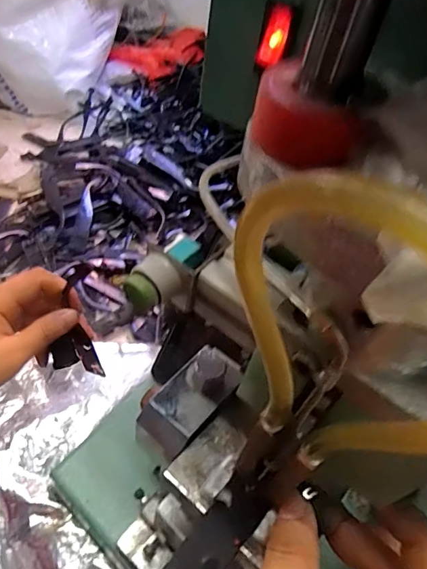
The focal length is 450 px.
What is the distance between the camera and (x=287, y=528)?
0.22 meters

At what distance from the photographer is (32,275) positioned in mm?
335

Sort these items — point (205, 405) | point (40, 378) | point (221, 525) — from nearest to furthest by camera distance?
point (221, 525) < point (205, 405) < point (40, 378)

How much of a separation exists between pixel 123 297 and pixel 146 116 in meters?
0.39

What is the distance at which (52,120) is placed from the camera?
777 millimetres

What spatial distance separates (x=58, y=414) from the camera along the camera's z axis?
0.43 metres

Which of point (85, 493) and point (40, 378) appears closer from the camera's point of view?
point (85, 493)

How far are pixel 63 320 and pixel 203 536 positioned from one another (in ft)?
0.63

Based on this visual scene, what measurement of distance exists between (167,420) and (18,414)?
23.2 cm

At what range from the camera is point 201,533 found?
0.735 feet

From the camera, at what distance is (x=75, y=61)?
73.3 centimetres

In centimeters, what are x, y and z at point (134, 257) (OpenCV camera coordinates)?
(-10.7, -3.5, 56.9)

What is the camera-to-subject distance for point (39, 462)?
0.41 m

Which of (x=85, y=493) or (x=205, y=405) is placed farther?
(x=85, y=493)

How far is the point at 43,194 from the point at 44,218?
7.9 centimetres

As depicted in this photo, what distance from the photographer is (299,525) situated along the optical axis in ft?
0.72

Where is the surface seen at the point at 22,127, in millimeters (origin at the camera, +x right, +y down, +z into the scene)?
(-355, -289, 759)

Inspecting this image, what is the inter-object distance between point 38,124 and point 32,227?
30.1 centimetres

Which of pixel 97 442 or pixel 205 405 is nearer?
pixel 205 405

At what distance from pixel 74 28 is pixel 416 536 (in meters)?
0.80

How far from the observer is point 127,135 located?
0.76 meters

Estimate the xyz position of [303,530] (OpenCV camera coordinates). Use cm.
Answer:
(3.5, 10.8, 21.8)

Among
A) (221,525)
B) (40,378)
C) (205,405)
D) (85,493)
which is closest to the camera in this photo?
(221,525)
